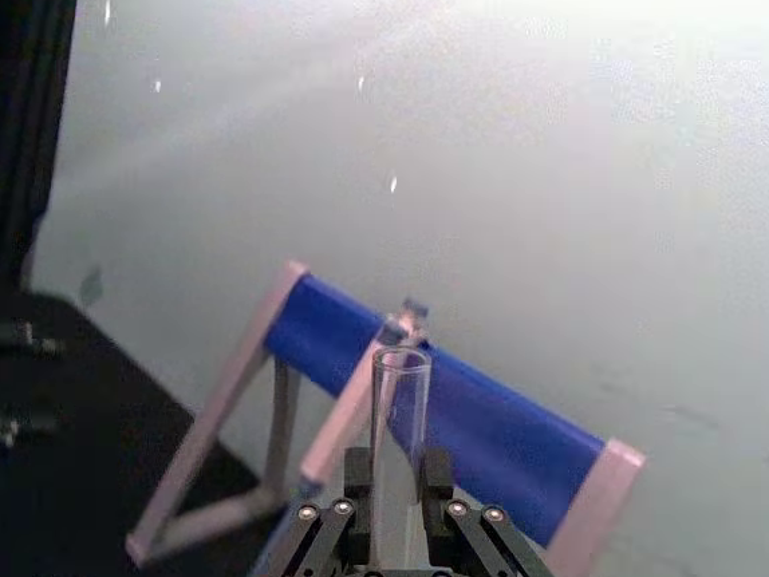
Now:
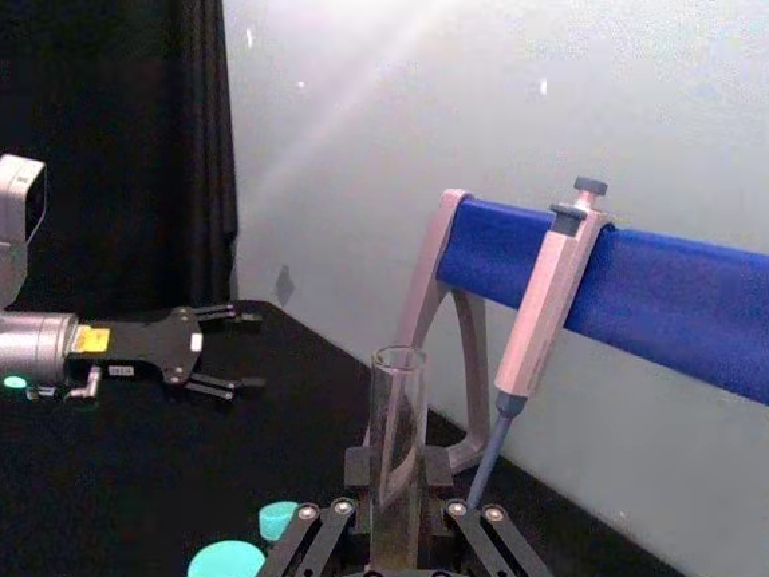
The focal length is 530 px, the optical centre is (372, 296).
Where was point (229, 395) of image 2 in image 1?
[10, 438]
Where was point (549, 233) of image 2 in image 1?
[376, 341]
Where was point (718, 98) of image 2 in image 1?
[523, 246]
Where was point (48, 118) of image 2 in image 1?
out of view
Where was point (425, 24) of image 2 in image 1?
[299, 82]
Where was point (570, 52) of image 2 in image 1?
[421, 163]
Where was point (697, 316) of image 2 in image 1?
[476, 440]
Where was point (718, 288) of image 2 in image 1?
[495, 421]
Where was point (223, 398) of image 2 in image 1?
[1, 442]
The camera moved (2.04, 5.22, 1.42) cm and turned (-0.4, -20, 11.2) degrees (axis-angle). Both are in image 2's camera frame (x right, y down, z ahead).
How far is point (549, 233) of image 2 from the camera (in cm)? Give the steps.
Match in image 1: (376, 341)
Lens distortion: small
With the camera's turn undone = (376, 341) rotated by (0.4, 20, -11.2) degrees = (577, 319)
Parallax in y = 319 − 233 = 86 px
Pixels from centre = 319 − 296 = 23 px
Depth = (focal length × move down − pixels from centre × move ahead) ÷ parallax = (530 × 5.22 − 23 × 1.42) ÷ 86 = (2766.6 − 32.66) ÷ 86 = 2733.94 ÷ 86 = 31.8 cm
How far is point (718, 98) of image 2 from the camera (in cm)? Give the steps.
Match in image 1: (523, 246)
Lens distortion: small
With the camera's turn undone = (523, 246) rotated by (0.4, 20, -11.2) degrees = (738, 179)
Parallax in y = 179 − 98 = 81 px
Pixels from centre = 179 − 296 = -117 px
Depth = (focal length × move down − pixels from centre × move ahead) ÷ parallax = (530 × 5.22 − (-117) × 1.42) ÷ 81 = (2766.6 − (-166.14)) ÷ 81 = 2932.74 ÷ 81 = 36.2 cm
